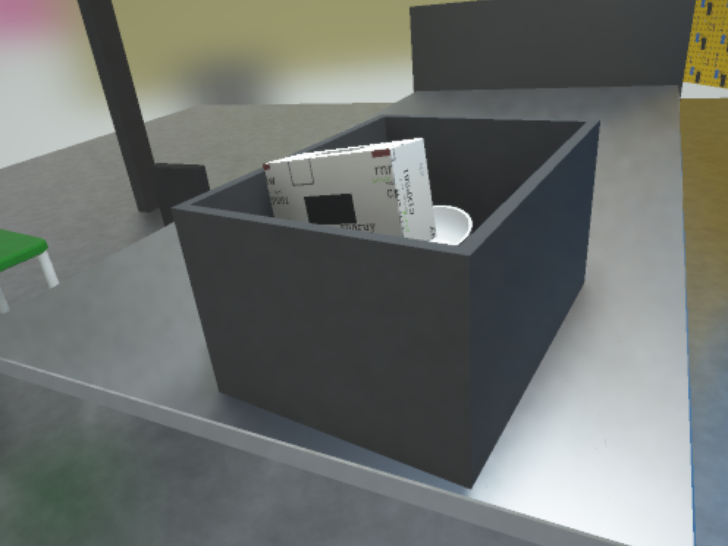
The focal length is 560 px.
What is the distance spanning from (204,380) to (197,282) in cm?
14.8

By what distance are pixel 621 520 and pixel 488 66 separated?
6.342 feet

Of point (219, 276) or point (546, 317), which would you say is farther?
point (546, 317)

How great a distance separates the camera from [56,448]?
4.783ft

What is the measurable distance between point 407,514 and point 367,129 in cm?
81.7

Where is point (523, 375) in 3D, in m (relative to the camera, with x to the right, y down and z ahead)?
(0.159, 0.102, 0.566)

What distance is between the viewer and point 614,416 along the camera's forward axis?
54.2 cm

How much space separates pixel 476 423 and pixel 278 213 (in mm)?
314

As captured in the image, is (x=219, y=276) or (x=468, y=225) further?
(x=468, y=225)

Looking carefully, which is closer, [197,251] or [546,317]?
[197,251]

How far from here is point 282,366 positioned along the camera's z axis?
0.545m

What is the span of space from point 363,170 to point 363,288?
0.145m

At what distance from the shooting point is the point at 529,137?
71.6 cm

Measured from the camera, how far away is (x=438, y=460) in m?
0.485

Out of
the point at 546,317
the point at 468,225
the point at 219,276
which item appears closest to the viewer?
the point at 219,276

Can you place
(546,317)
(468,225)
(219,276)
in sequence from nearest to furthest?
(219,276) → (546,317) → (468,225)

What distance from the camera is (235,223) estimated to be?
1.613 ft

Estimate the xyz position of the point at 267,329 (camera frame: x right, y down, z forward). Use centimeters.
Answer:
(-9.2, 5.4, 53.2)

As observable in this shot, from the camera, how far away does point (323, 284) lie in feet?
1.528

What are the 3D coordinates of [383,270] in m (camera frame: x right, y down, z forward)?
(0.015, -0.002, 0.425)

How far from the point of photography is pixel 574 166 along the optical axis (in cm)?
60.1

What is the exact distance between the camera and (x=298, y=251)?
1.525 feet

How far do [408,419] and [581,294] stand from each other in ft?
1.238
